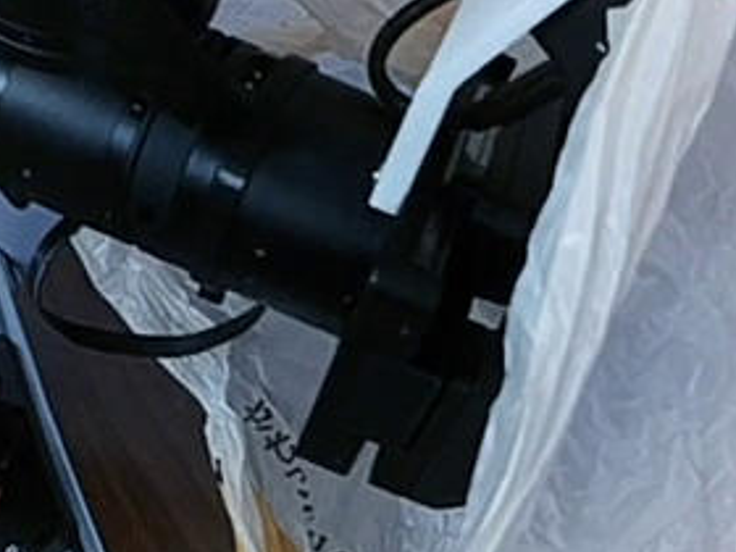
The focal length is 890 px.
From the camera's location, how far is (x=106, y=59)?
0.165 m

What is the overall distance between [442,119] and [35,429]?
0.407 metres

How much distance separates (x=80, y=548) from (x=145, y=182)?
31.5 cm

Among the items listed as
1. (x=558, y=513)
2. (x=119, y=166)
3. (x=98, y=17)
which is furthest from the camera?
(x=558, y=513)

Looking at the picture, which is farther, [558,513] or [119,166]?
[558,513]

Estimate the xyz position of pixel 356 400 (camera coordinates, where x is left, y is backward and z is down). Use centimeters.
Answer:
(0.2, -18.1, 2.5)

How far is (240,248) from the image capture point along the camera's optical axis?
0.617 feet

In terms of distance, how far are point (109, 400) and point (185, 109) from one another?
35.1 centimetres

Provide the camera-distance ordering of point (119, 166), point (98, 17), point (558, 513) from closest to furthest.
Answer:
point (98, 17) < point (119, 166) < point (558, 513)

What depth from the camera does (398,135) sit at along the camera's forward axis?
17.0 centimetres

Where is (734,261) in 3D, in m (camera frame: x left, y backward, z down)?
(-0.103, -0.236, -0.005)

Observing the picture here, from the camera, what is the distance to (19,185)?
197mm

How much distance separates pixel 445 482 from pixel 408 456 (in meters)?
0.012

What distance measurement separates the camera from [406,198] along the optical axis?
17.2 centimetres

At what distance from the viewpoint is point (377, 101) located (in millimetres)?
197

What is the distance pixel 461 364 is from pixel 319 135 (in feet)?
0.181

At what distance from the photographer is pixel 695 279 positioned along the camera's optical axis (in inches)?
9.25

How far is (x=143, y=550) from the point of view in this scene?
41.5cm

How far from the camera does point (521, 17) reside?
0.153 meters

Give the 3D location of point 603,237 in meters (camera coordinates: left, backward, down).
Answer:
(-0.028, -0.103, -0.005)

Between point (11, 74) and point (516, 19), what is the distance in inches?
4.20

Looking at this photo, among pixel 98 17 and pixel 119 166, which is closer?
pixel 98 17
